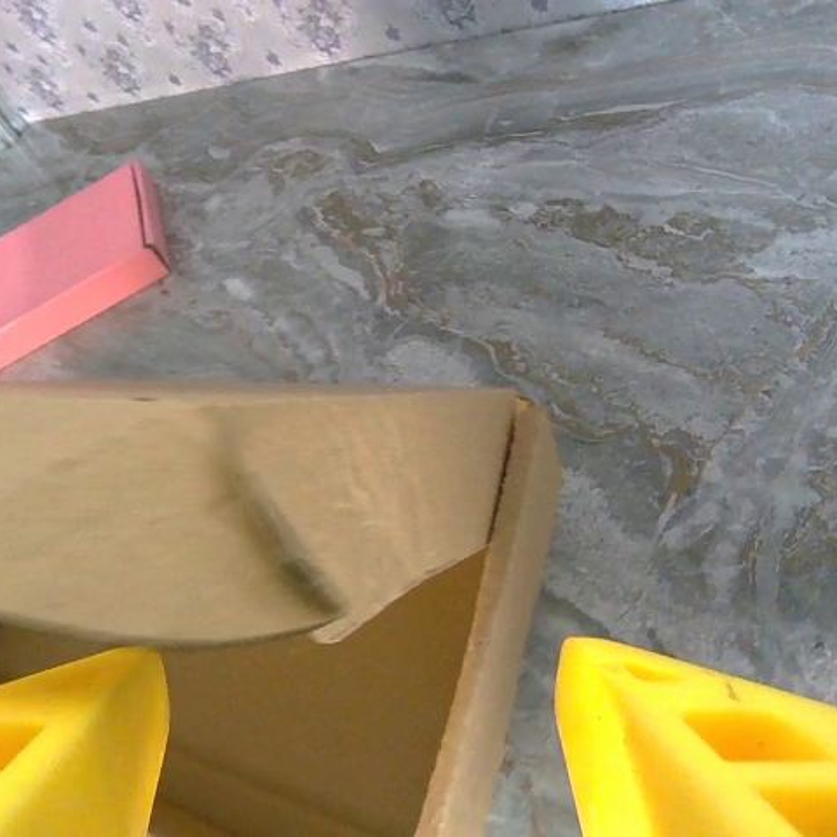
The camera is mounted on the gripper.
Q: Give the sideways, vertical and forward/back distances from the fingertips to the box at pixel 346,707.
[a] 0.2 inches left, 5.7 inches down, 4.9 inches forward [b] 0.2 inches left, 5.7 inches up, 4.9 inches forward
A: a
